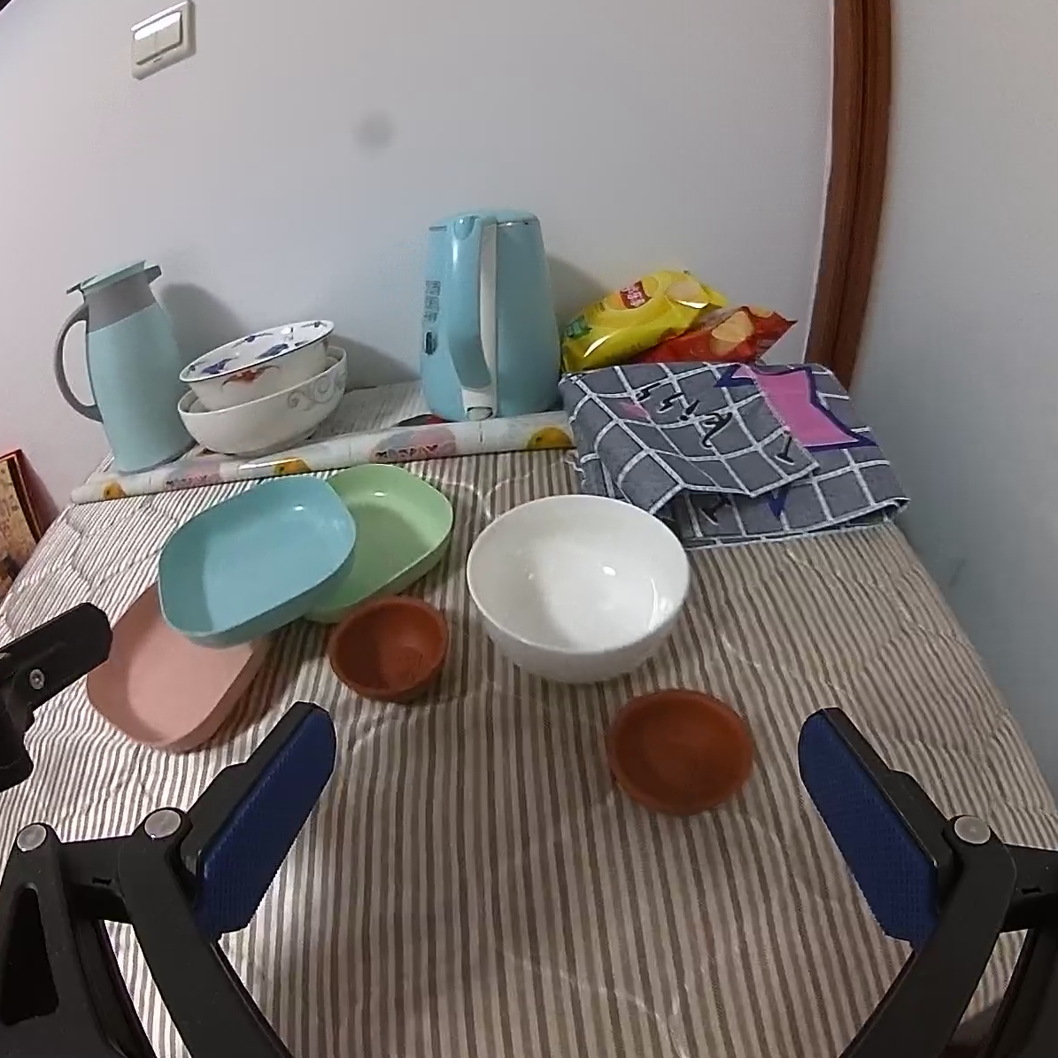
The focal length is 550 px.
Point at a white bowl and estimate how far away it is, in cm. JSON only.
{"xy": [579, 586], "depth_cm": 34.3}
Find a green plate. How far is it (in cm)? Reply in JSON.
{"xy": [402, 514], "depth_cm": 41.8}
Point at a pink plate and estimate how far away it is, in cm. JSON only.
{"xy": [166, 691], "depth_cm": 28.8}
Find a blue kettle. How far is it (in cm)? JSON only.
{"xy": [490, 359], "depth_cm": 46.1}
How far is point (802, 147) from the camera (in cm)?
47.9
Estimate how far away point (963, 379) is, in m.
0.42
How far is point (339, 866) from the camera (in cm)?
22.2
